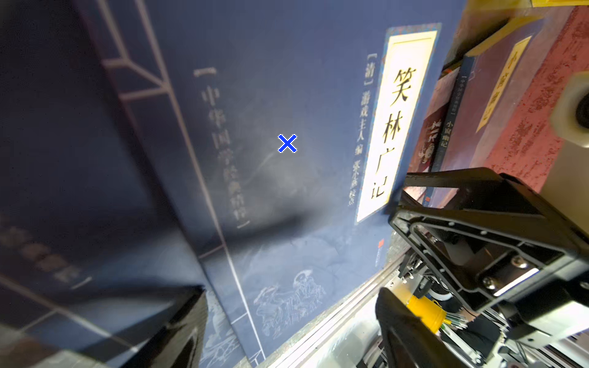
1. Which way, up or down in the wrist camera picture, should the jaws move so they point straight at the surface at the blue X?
Up
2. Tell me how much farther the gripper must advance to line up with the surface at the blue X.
Approximately 0.010 metres
